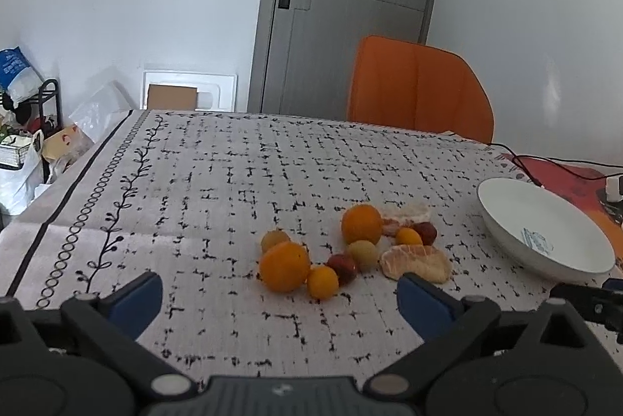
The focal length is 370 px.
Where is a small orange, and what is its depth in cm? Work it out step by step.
Pixel: (285, 263)
Opposite edges: (258, 267), (309, 267)
Span in pixels = 309 - 258 = 51 px
True span ≈ 3.7 cm
Distance = focal length × true span / span in pixels = 370 × 3.7 / 51 = 26.8 cm
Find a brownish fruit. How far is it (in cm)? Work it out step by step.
Pixel: (341, 263)
Opposite edges: (334, 254), (352, 279)
Span in pixels = √((352 - 334)² + (279 - 254)²) = 31 px
True span ≈ 2.5 cm
Distance = focal length × true span / span in pixels = 370 × 2.5 / 31 = 29.8 cm
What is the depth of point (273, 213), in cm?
36.1
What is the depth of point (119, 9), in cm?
150.1
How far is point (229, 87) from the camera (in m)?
1.747
